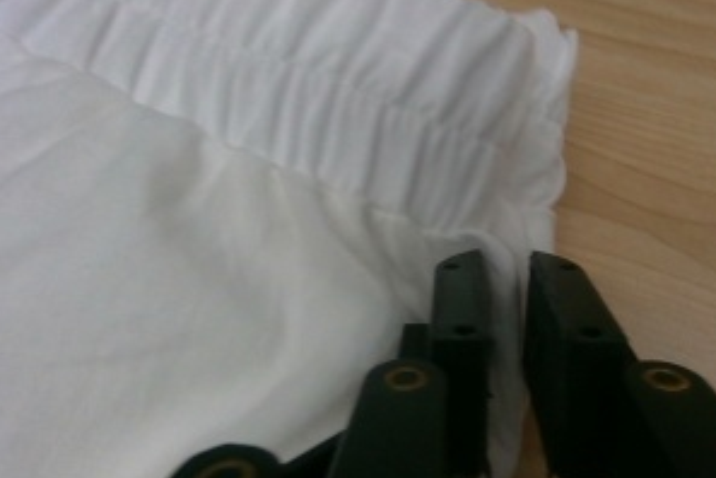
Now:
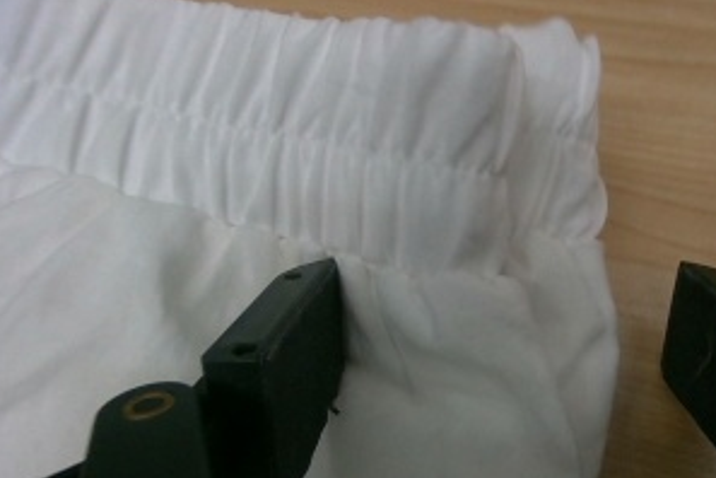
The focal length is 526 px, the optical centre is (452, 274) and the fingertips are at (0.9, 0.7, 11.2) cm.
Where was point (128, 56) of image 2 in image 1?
out of view
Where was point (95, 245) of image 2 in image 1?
[95, 144]
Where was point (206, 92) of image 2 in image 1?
[225, 13]
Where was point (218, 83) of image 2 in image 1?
[239, 4]
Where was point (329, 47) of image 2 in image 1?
out of view
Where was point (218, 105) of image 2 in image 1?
[235, 26]
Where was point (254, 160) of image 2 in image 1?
[260, 85]
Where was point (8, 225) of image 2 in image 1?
[15, 111]
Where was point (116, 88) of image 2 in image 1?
out of view
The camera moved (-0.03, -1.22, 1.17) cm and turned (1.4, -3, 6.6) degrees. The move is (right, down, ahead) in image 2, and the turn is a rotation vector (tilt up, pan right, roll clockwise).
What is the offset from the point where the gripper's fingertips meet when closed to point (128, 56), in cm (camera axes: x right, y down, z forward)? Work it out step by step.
In image 1: out of view, so can't triangulate
Depth: about 13.1 cm
Right of the camera = (x - centre x) * depth / focal length = (128 - 452) * 13.1 / 526 = -8.1 cm
Down from the camera = (y - centre y) * depth / focal length = (56 - 274) * 13.1 / 526 = -5.4 cm
Offset = (right, down, depth) - fingertips = (-8.1, -5.4, 13.1) - (0.9, 0.7, 11.2) = (-9.0, -6.1, 1.9) cm
Between the fingers? no
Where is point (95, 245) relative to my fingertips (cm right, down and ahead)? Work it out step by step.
In image 1: (95, 144)
Lens distortion: small
Corrected for the turn = (95, 144) rotated by (-1.4, 3, -6.6) degrees = (124, 200)
Parallax in y = 200 - 245 = -45 px
Pixels from centre = 200 - 274 = -74 px
Depth = (focal length * move down - pixels from centre * move ahead) / parallax = (526 * (-1.22) - (-74) * 1.17) / (-45) = (-641.72 - (-86.58)) / (-45) = -555.14 / (-45) = 12.3 cm
Right of the camera = (x - centre x) * depth / focal length = (95 - 452) * 12.3 / 526 = -8.3 cm
Down from the camera = (y - centre y) * depth / focal length = (245 - 274) * 12.3 / 526 = -0.7 cm
Offset = (right, down, depth) - fingertips = (-8.3, -0.7, 12.3) - (0.9, 0.7, 11.2) = (-9.2, -1.4, 1.1) cm
Between the fingers? no
